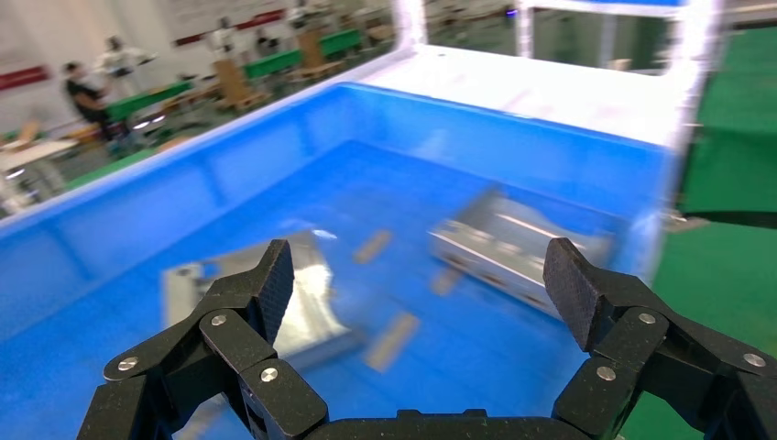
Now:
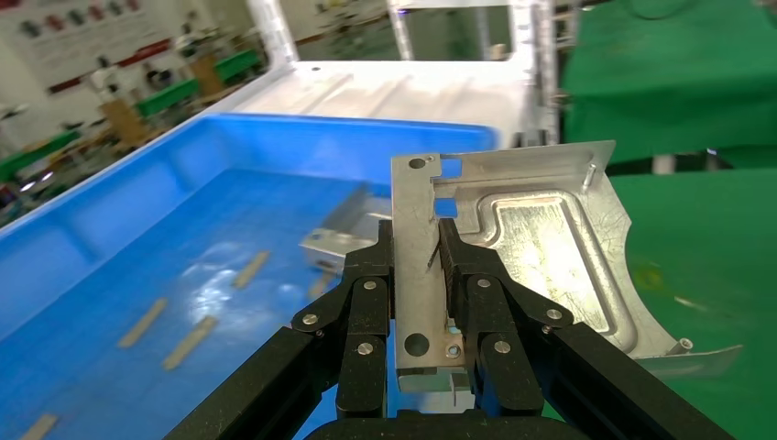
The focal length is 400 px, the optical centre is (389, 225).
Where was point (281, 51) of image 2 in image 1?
[410, 32]
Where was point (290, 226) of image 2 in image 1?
[412, 211]
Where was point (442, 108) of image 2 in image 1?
[576, 115]
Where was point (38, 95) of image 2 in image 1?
[165, 46]
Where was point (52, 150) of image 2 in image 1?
[167, 97]
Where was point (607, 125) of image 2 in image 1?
[741, 166]
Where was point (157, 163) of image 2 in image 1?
[288, 122]
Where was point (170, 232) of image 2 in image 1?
[291, 192]
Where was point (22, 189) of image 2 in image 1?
[136, 127]
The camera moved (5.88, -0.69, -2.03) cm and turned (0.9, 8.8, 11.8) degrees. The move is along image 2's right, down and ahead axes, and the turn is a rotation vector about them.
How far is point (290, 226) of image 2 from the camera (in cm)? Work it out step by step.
Same point in image 1: (412, 211)
Lens distortion: small
Without the rotation = (412, 211) rotated by (-0.9, -8.8, -11.8) degrees = (348, 219)
Shift in x = 348 - 290 = 58 px
Pixels from centre = 348 - 389 = -41 px
Depth = (focal length × move right - pixels from centre × move ahead) / shift = (400 × 5.88 - (-41) × (-2.03)) / 58 = (2352 - 83.23) / 58 = 2268.77 / 58 = 39.1 cm
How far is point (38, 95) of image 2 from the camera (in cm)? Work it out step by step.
Same point in image 1: (165, 46)
Lens distortion: small
Without the rotation = (165, 46) rotated by (-0.9, -8.8, -11.8) degrees = (42, 95)
Shift in x = 42 - 38 = 4 px, too small to triangulate
Depth ≈ 395.6 cm
